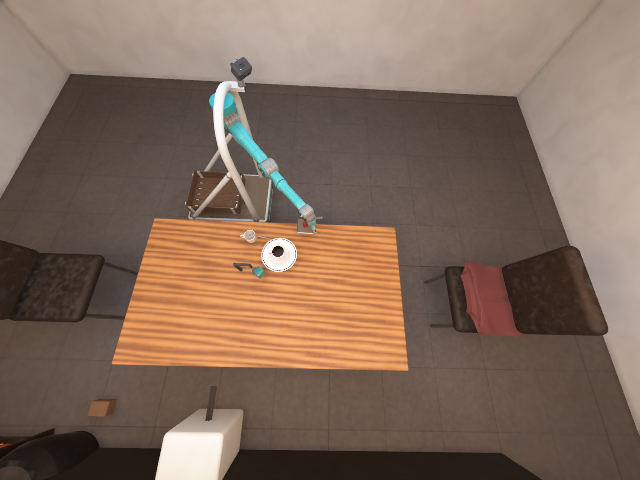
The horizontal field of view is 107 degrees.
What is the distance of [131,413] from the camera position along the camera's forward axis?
6.798 feet

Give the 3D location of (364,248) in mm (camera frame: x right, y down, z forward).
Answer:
(351, 67, 1883)

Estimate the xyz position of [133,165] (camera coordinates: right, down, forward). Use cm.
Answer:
(-230.8, -92.2, 295.2)

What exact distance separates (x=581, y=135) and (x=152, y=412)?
5.217m

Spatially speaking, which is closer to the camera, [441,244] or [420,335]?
[420,335]

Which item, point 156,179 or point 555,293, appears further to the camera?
point 156,179

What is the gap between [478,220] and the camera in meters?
2.855

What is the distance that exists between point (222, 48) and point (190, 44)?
398mm

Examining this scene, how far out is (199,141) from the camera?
3.116 meters

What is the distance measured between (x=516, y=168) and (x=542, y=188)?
39.3 centimetres

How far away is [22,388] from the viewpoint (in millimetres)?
2107

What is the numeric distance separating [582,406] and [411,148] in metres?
3.180

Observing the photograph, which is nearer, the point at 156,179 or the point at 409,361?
the point at 409,361

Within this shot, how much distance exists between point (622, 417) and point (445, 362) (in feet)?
5.371

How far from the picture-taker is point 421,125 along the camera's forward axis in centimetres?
334.9

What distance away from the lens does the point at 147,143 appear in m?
3.075

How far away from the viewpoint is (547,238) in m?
2.804

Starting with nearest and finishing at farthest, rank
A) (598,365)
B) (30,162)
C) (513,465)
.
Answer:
(513,465)
(598,365)
(30,162)

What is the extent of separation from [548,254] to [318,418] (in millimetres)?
2216

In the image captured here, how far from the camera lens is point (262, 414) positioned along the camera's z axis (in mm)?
2103

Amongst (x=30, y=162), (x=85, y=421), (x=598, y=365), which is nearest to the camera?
(x=85, y=421)

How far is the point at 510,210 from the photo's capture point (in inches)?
114.90

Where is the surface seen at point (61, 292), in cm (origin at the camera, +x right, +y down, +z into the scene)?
(-203.5, 41.3, 187.7)
